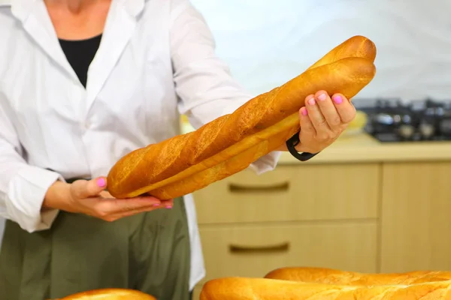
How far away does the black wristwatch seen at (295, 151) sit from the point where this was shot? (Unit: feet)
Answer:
4.4
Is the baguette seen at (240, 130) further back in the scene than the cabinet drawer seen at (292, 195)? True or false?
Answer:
false
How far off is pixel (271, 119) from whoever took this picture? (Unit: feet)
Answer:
4.0
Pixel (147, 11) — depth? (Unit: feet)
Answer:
5.6
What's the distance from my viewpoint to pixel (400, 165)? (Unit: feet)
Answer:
8.1
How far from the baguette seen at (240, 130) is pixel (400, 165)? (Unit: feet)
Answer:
4.3
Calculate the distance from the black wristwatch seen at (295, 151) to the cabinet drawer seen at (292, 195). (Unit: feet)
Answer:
3.8
